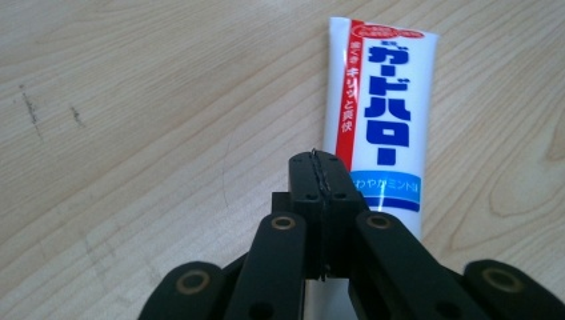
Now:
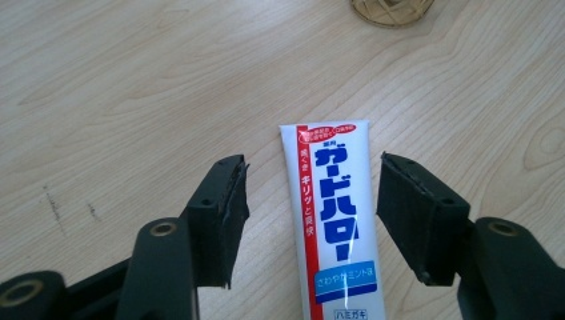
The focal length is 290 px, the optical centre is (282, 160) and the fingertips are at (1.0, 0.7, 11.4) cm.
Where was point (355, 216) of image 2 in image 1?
[408, 122]
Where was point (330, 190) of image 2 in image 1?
[380, 89]
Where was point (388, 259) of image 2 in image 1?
[436, 188]
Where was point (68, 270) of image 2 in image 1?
[43, 178]
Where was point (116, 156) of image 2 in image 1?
[108, 56]
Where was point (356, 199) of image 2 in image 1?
[412, 105]
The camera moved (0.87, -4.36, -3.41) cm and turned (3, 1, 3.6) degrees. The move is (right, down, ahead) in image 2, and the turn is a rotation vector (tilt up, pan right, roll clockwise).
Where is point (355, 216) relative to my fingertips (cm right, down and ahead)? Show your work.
Match in image 1: (408, 122)
Lens distortion: small
With the camera's turn undone = (408, 122) rotated by (-3, -1, -3.6) degrees = (399, 130)
Shift in y = 130 - 216 = -86 px
Pixels from centre = 130 - 160 = -30 px
Depth = (focal length * move down - pixels from centre * move ahead) / shift = (290 * (-4.36) - (-30) * (-3.41)) / (-86) = (-1264.4 - 102.3) / (-86) = -1366.7 / (-86) = 15.9 cm
Right of the camera = (x - centre x) * depth / focal length = (355 - 282) * 15.9 / 290 = 4.0 cm
Down from the camera = (y - centre y) * depth / focal length = (216 - 160) * 15.9 / 290 = 3.1 cm
Offset = (right, down, depth) - fingertips = (4.0, 3.1, 15.9) - (1.0, 0.7, 11.4) = (3.0, 2.4, 4.5) cm
Would the fingertips close on that exact spot? no
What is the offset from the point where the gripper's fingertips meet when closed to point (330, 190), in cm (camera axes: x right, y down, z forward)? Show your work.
Match in image 1: (380, 89)
Lens distortion: small
With the camera's turn undone = (380, 89) rotated by (-3, -1, -3.6) degrees = (369, 100)
Shift in y = 100 - 190 = -90 px
Pixels from centre = 100 - 160 = -60 px
Depth = (focal length * move down - pixels from centre * move ahead) / shift = (290 * (-4.36) - (-60) * (-3.41)) / (-90) = (-1264.4 - 204.6) / (-90) = -1469 / (-90) = 16.3 cm
Right of the camera = (x - centre x) * depth / focal length = (330 - 282) * 16.3 / 290 = 2.7 cm
Down from the camera = (y - centre y) * depth / focal length = (190 - 160) * 16.3 / 290 = 1.7 cm
Offset = (right, down, depth) - fingertips = (2.7, 1.7, 16.3) - (1.0, 0.7, 11.4) = (1.7, 1.0, 4.9) cm
Would the fingertips close on that exact spot? no
